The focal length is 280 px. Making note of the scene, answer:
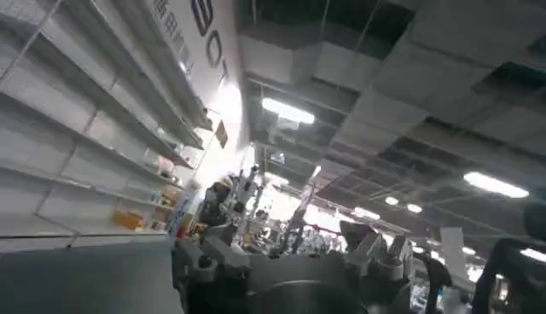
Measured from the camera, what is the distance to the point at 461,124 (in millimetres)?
4393

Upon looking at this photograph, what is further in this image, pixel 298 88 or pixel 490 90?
pixel 298 88

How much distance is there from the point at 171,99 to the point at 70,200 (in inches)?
56.29

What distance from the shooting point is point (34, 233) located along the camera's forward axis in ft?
5.64

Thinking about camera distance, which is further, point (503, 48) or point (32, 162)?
point (503, 48)

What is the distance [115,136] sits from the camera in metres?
2.52

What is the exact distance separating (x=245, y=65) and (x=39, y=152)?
4.31 meters

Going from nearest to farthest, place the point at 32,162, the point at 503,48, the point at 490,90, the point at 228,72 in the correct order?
the point at 32,162
the point at 503,48
the point at 490,90
the point at 228,72

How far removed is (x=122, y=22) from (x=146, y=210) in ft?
7.92

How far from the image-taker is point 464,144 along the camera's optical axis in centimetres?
480.4

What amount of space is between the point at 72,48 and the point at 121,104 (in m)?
0.44

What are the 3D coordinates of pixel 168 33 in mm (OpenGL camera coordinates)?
(-1049, 1248, -2723)

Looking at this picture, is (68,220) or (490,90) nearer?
(68,220)

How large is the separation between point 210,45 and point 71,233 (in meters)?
2.82

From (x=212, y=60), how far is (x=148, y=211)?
7.465 ft

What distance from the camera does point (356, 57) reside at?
14.358 ft

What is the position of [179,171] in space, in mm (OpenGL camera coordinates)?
(-1508, -145, -4390)

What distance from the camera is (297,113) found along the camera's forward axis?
261.61 inches

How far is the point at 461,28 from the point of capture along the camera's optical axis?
2.64 m

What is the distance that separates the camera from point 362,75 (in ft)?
15.42

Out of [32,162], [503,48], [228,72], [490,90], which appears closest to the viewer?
[32,162]

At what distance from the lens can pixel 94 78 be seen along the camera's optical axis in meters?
1.71

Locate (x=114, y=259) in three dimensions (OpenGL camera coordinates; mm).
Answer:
(-1309, -785, -2265)
